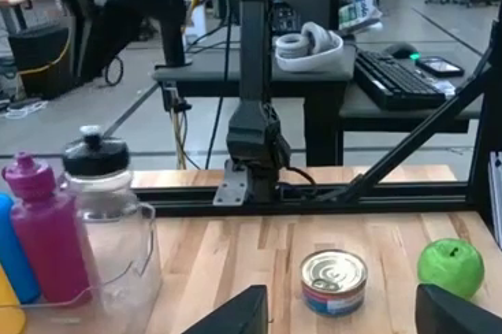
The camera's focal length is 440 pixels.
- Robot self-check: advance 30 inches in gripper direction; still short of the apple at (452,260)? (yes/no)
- no
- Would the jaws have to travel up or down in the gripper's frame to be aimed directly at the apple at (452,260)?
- down
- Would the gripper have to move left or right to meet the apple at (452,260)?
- right
